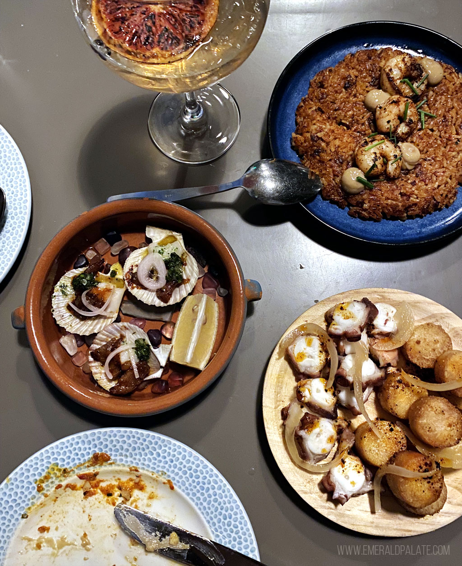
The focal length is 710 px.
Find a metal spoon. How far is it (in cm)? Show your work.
Pixel: (253, 181)
Endpoints: (107, 200), (319, 179)
Apparent size = √((319 - 107)² + (200 - 179)²) = 213 px
True size ≈ 16.7 cm
Depth = focal length · true size / apparent size = 710 · 16.7 / 213 = 55.7 cm
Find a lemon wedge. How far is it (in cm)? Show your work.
Pixel: (195, 331)
Endpoints: (187, 365), (203, 294)
Apparent size = √((203 - 187)² + (365 - 294)²) = 73 px
True size ≈ 5.5 cm
Depth = focal length · true size / apparent size = 710 · 5.5 / 73 = 53.5 cm
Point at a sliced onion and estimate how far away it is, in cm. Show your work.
Pixel: (358, 382)
Endpoints: (355, 342), (377, 437)
Apparent size = √((377 - 355)² + (437 - 342)²) = 98 px
True size ≈ 7.2 cm
Depth = focal length · true size / apparent size = 710 · 7.2 / 98 = 52.2 cm
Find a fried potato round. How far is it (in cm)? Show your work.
Pixel: (415, 485)
Endpoints: (399, 452), (433, 512)
Apparent size = √((433 - 399)² + (512 - 452)²) = 69 px
True size ≈ 4.9 cm
Depth = focal length · true size / apparent size = 710 · 4.9 / 69 = 50.4 cm
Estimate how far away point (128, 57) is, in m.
0.480
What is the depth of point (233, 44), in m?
0.487
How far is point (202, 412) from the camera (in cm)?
56.6
